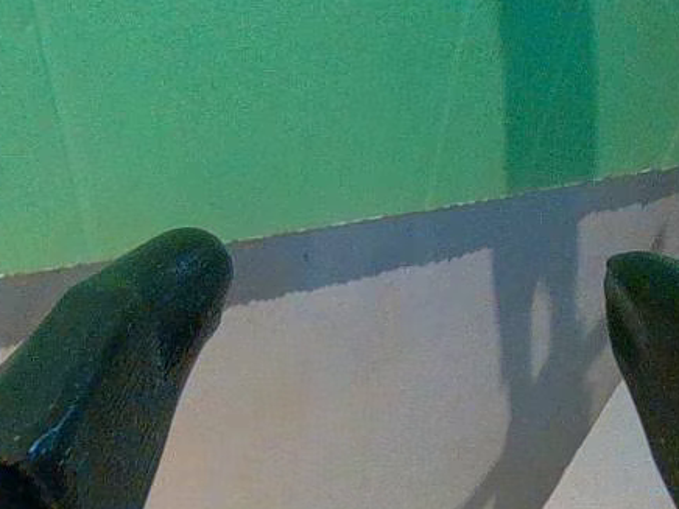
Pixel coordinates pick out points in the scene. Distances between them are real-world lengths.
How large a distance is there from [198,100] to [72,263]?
0.07m

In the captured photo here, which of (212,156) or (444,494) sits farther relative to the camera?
(444,494)

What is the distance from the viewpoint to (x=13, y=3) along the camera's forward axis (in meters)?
0.14

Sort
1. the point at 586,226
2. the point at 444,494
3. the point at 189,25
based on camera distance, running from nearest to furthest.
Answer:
the point at 189,25, the point at 586,226, the point at 444,494

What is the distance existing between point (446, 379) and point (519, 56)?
0.21m

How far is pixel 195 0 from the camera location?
158 mm

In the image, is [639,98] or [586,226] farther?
[586,226]

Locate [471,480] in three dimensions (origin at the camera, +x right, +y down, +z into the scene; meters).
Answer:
(0.098, 0.168, 0.482)

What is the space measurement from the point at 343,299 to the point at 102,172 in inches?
4.95

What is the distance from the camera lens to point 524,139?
233 mm

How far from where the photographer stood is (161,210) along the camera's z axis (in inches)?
7.81

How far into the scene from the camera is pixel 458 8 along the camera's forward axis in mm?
186

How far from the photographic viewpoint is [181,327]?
0.09 m

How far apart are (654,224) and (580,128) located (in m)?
0.12

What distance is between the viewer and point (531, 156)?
0.789 feet

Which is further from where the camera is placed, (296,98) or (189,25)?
(296,98)

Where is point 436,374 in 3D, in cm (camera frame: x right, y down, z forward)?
(5.4, 6.6, 35.4)

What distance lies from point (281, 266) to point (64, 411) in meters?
0.18

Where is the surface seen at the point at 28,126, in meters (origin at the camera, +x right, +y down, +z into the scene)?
(-0.082, -0.034, 0.166)

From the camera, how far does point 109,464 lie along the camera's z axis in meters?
0.07

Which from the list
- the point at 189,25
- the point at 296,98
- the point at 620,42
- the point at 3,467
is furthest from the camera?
the point at 620,42

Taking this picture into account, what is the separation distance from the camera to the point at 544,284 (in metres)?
0.33

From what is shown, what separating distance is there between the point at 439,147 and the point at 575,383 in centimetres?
27.1
